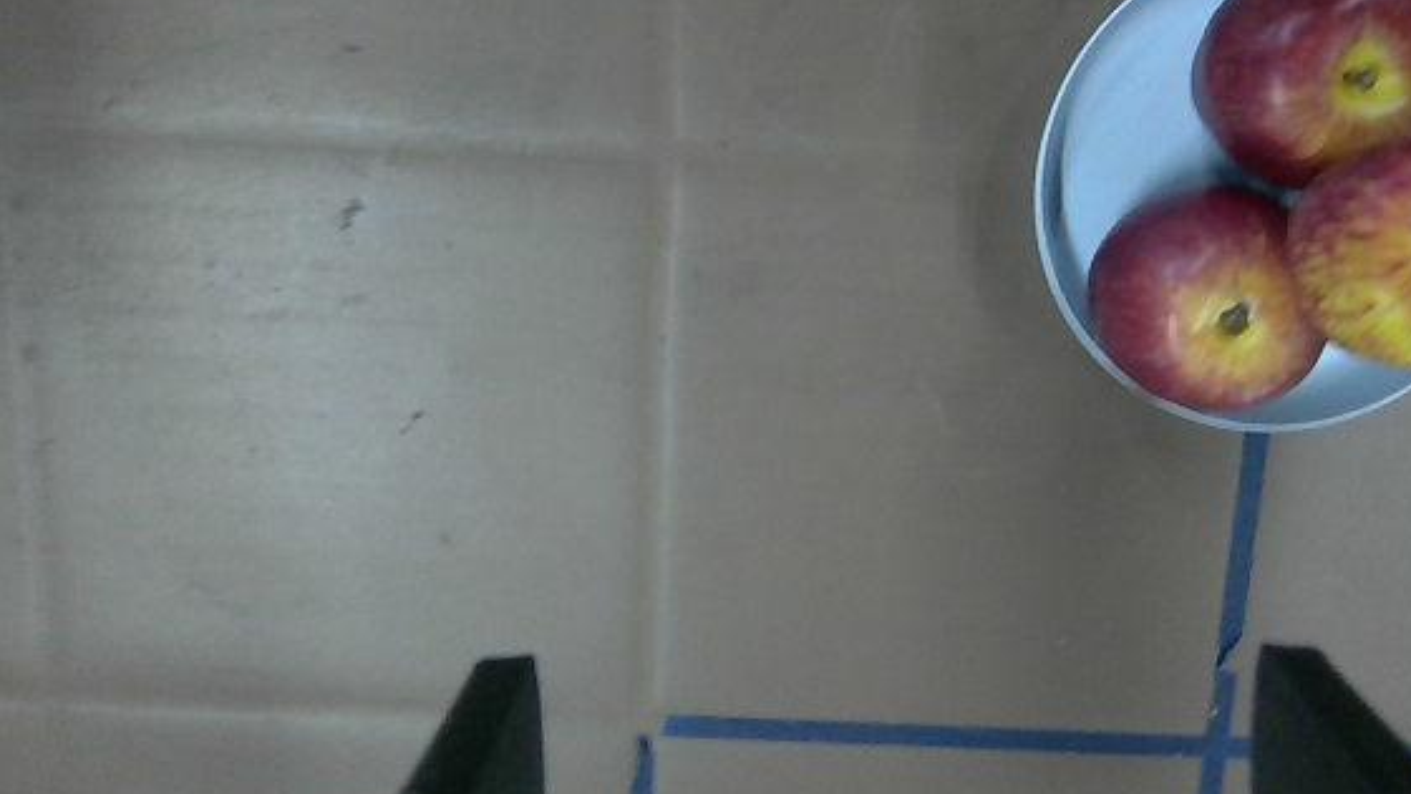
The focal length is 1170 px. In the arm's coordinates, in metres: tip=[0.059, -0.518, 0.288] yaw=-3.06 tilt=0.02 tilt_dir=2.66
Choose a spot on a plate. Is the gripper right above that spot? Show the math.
Plate: at (1127, 142)
Spot straight below the gripper: (827, 324)
Offset right in the image ~ 0.111 m
Offset up in the image ~ 0.067 m
Image right, in the arm's axes = (cos(yaw), sin(yaw)) = (cos(-3.06), sin(-3.06)) = (-0.997, -0.082)
Image up, in the arm's axes = (-sin(yaw), cos(yaw)) = (0.082, -0.997)
Move = offset right * image right + offset up * image up = 0.111 * (-0.997, -0.082) + 0.067 * (0.082, -0.997) = (-0.105, -0.076) m
New position = tip + move = (0.059, -0.518) + (-0.105, -0.076) = (-0.046, -0.594) m
Distance to move = sqrt((-0.105)**2 + (-0.076)**2) = 0.130 m
Lined up (within 0.02 m)? 0.130 >= 0.02, so no
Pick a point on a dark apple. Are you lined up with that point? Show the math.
Dark apple: at (1321, 66)
Spot straight below the gripper: (827, 324)
Offset right in the image ~ 0.153 m
Offset up in the image ~ 0.091 m
Image right, in the arm's axes = (cos(yaw), sin(yaw)) = (cos(-3.06), sin(-3.06)) = (-0.997, -0.082)
Image up, in the arm's axes = (-sin(yaw), cos(yaw)) = (0.082, -0.997)
Move = offset right * image right + offset up * image up = 0.153 * (-0.997, -0.082) + 0.091 * (0.082, -0.997) = (-0.145, -0.103) m
New position = tip + move = (0.059, -0.518) + (-0.145, -0.103) = (-0.086, -0.621) m
Distance to move = sqrt((-0.145)**2 + (-0.103)**2) = 0.178 m
Lined up (within 0.02 m)? 0.178 >= 0.02, so no
